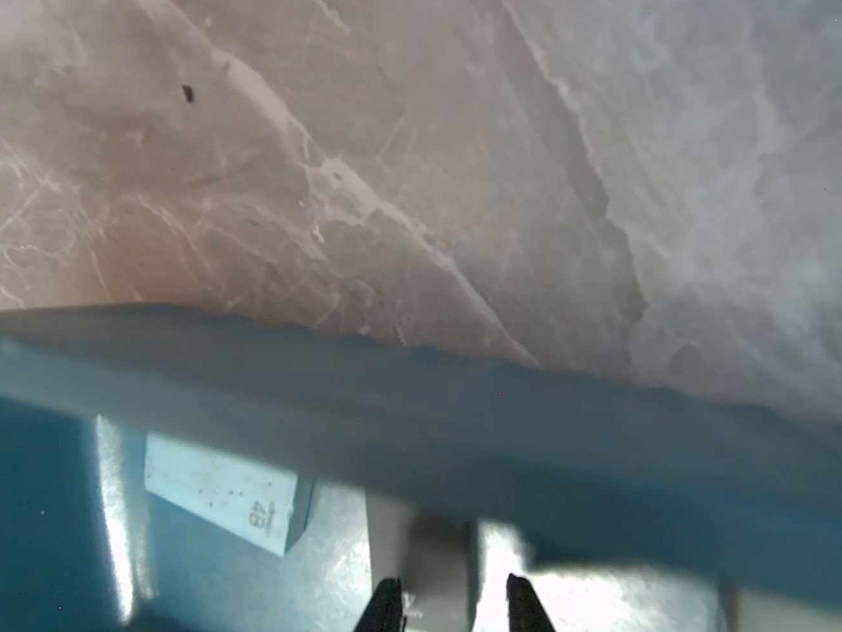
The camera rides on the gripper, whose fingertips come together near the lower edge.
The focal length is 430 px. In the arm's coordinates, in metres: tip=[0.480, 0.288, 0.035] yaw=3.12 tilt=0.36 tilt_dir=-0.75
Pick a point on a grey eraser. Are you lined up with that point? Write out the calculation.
Grey eraser: at (438, 573)
Where the gripper would land: (460, 597)
Gap right in the picture ≈ -0.005 m
Gap up in the picture ≈ 0.005 m
Picture right, in the arm's axes = (cos(yaw), sin(yaw)) = (cos(3.12), sin(3.12)) = (-1.000, 0.022)
Picture up, in the arm's axes = (-sin(yaw), cos(yaw)) = (-0.022, -1.000)
Move = gap right × picture right + gap up × picture up = -0.005 × (-1.000, 0.022) + 0.005 × (-0.022, -1.000) = (0.005, -0.005) m
New position = tip + move = (0.480, 0.288) + (0.005, -0.005) = (0.485, 0.283) m
Distance to move = √(0.005² + (-0.005)²) = 0.007 m
Lined up (within 0.02 m)? 0.007 < 0.02, so yes
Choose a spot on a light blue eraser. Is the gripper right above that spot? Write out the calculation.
Light blue eraser: at (227, 495)
Where the gripper would land: (460, 597)
Gap right in the picture ≈ -0.061 m
Gap up in the picture ≈ 0.014 m
Picture right, in the arm's axes = (cos(yaw), sin(yaw)) = (cos(3.12), sin(3.12)) = (-1.000, 0.022)
Picture up, in the arm's axes = (-sin(yaw), cos(yaw)) = (-0.022, -1.000)
Move = gap right × picture right + gap up × picture up = -0.061 × (-1.000, 0.022) + 0.014 × (-0.022, -1.000) = (0.061, -0.015) m
New position = tip + move = (0.480, 0.288) + (0.061, -0.015) = (0.541, 0.273) m
Distance to move = √(0.061² + (-0.015)²) = 0.063 m
Lined up (within 0.02 m)? 0.063 ≥ 0.02, so no
